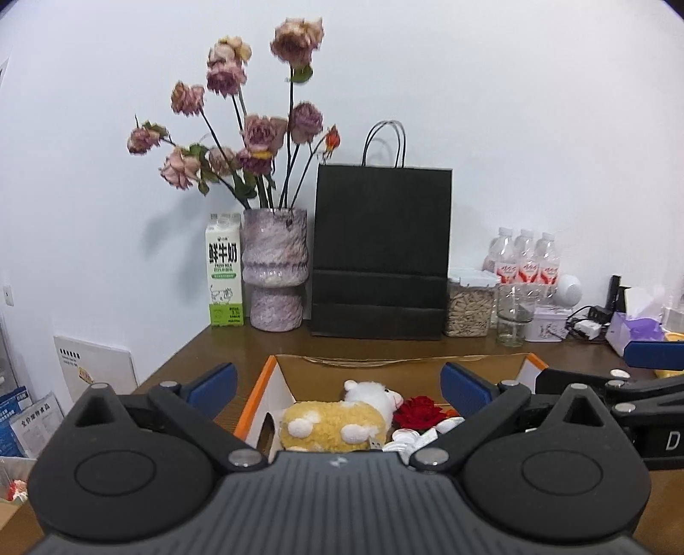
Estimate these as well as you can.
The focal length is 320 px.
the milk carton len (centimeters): 23.3
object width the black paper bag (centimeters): 25.1
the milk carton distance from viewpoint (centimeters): 61.3
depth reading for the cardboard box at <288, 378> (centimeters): 36.7
